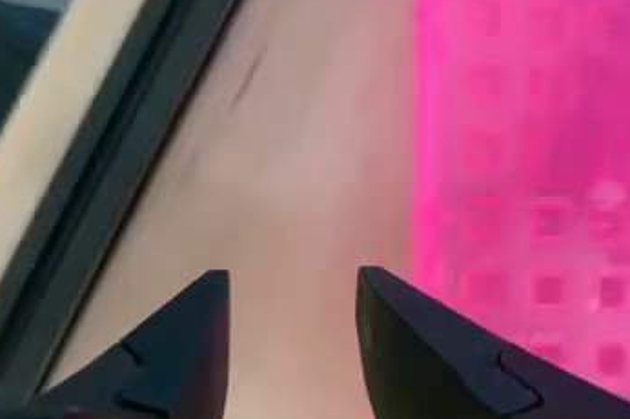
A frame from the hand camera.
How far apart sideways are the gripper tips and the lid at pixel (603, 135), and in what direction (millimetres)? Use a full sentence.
Seen from the wrist camera, the lid at pixel (603, 135) is offset from the fingertips by 86 mm to the right.

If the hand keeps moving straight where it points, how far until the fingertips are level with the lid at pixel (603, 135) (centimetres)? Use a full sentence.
Along the tool axis, the lid at pixel (603, 135) sits beyond the tool tip by 5.7 cm.

